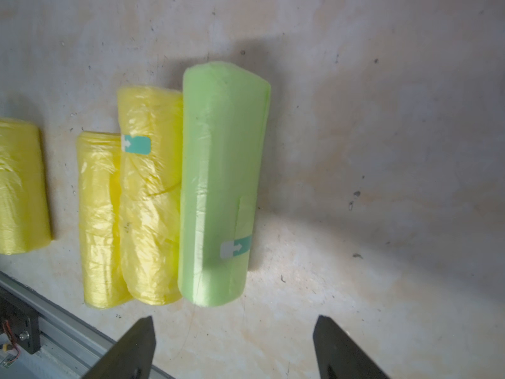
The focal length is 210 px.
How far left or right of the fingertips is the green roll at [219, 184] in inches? 0.4 left
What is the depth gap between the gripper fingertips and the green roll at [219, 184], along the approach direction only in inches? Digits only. 1.7
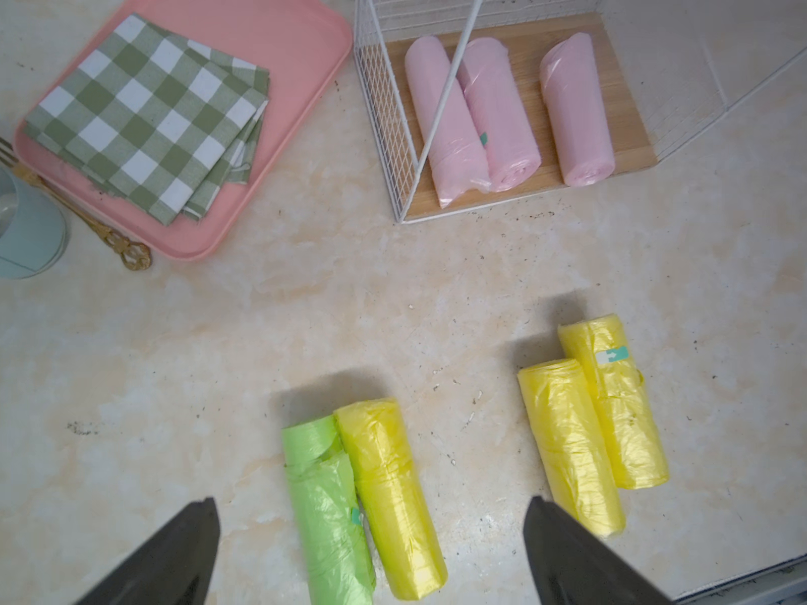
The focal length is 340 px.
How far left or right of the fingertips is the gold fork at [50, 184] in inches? 11.4 left
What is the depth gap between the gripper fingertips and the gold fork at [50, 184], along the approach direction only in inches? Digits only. 10.7
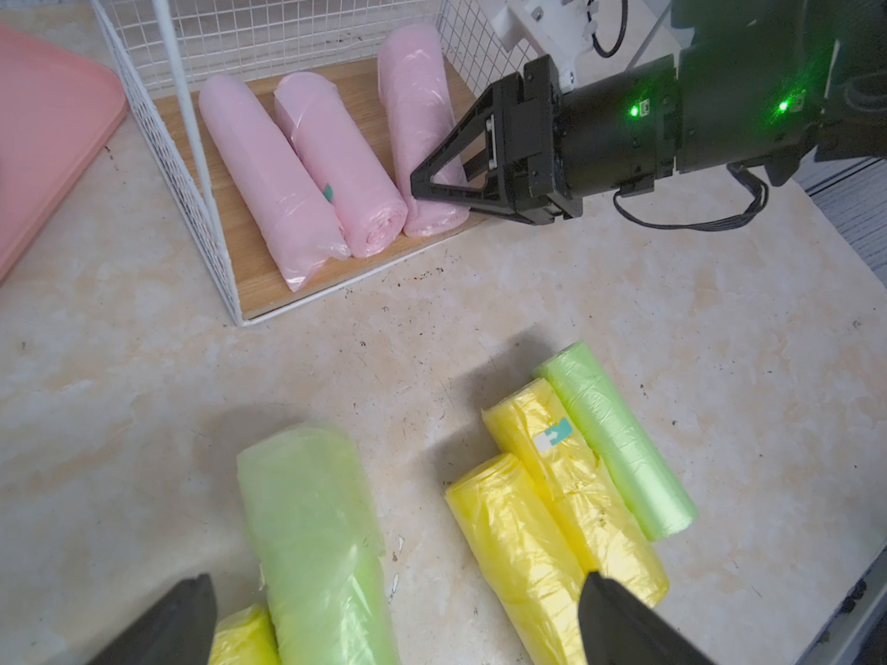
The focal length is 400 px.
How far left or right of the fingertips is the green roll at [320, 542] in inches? 1.3 left
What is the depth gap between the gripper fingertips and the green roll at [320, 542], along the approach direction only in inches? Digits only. 3.2
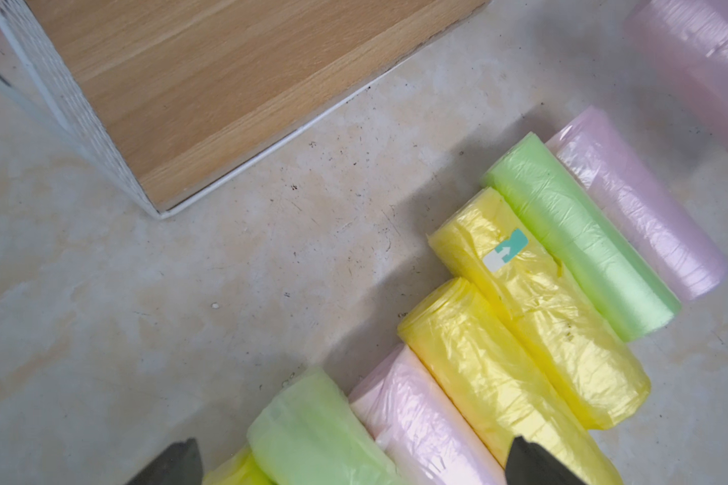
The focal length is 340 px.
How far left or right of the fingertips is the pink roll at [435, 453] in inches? 1.8 right
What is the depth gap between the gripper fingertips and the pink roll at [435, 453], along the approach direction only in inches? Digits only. 1.9
